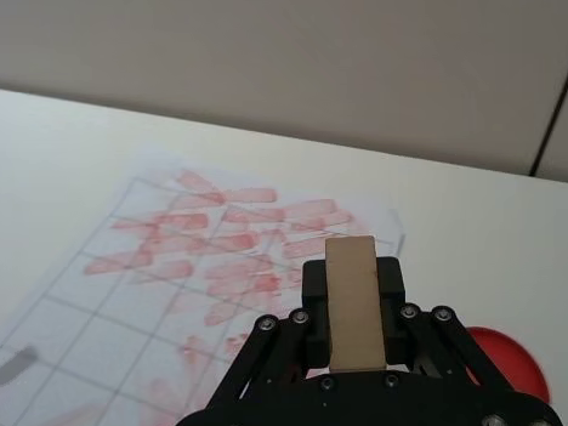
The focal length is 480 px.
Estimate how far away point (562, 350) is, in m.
0.269
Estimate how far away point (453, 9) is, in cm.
28.6
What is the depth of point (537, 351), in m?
0.269
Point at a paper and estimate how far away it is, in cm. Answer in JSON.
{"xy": [181, 272], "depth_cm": 30.2}
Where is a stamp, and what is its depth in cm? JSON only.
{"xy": [352, 302], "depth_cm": 15.5}
